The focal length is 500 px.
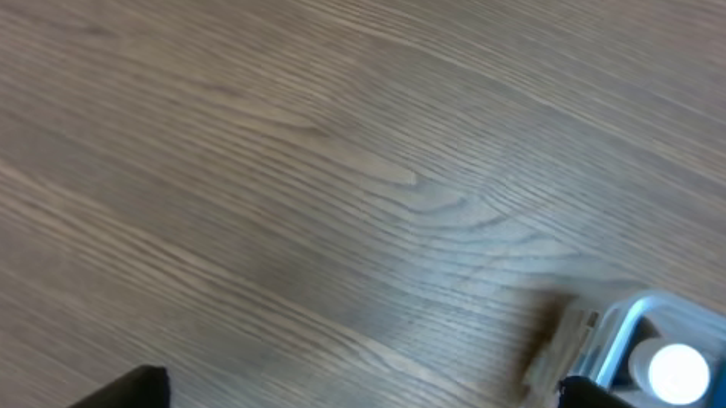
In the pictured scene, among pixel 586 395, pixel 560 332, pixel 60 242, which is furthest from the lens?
pixel 60 242

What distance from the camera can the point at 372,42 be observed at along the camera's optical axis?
37.7 cm

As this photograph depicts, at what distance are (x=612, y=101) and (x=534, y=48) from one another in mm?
71

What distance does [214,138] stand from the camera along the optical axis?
1.208ft

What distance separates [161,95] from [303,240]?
0.498 feet

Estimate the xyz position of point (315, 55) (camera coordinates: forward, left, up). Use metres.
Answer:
(0.376, 0.035, 0.111)

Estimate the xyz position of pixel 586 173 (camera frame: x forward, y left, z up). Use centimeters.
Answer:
(37.0, -16.6, 2.3)

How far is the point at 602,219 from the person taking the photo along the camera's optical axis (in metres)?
0.367

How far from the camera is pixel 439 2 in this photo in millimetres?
381

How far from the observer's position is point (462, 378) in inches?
13.93

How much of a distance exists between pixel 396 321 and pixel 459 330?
1.81 inches

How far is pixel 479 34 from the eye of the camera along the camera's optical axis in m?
0.379

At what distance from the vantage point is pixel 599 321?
0.941 ft

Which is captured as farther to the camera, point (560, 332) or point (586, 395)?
point (560, 332)

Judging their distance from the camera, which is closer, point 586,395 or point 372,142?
point 586,395

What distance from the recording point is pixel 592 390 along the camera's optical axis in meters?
0.083

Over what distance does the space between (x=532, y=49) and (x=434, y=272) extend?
184mm

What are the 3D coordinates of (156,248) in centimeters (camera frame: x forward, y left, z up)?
(36.0, 15.0, -3.2)

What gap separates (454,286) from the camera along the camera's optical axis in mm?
360

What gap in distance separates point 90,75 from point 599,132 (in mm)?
384

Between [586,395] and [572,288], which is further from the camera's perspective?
[572,288]

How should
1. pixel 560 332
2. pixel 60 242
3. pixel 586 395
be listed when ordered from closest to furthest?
pixel 586 395 < pixel 560 332 < pixel 60 242

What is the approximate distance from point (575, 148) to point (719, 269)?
0.456ft
